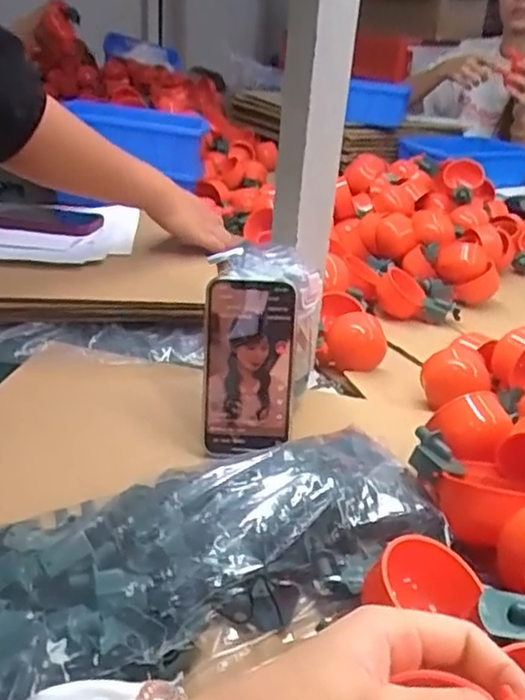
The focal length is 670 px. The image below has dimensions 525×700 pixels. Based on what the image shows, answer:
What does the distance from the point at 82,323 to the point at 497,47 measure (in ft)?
5.478

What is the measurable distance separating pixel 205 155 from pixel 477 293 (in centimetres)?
75.1

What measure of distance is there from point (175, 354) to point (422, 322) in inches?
13.04

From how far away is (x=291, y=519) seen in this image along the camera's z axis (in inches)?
15.77

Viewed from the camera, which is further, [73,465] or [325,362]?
[325,362]

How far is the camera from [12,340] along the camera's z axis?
2.306 feet

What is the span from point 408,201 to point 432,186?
0.159 ft

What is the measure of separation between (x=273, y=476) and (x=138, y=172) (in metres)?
0.460

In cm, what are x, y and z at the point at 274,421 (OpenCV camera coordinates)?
(1.0, 5.9, 55.0)

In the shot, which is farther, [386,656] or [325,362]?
[325,362]

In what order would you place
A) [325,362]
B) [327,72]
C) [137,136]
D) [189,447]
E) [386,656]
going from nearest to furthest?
[386,656] < [327,72] < [189,447] < [325,362] < [137,136]

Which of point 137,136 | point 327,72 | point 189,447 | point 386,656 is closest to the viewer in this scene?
point 386,656

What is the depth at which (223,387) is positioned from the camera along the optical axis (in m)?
0.544

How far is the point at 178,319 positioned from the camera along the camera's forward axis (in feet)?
2.468

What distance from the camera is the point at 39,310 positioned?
0.739 meters

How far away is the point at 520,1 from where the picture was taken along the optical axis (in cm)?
174.3

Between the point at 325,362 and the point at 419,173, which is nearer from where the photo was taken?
the point at 325,362

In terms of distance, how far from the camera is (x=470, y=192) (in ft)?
3.617

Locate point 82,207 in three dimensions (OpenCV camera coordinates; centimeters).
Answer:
(-26.6, -21.0, 98.7)

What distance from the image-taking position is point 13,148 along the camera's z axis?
0.731 metres

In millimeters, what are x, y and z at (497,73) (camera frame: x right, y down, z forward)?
(605, -712, 1759)

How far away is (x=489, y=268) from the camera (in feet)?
2.864

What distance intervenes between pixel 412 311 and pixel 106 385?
1.296 feet
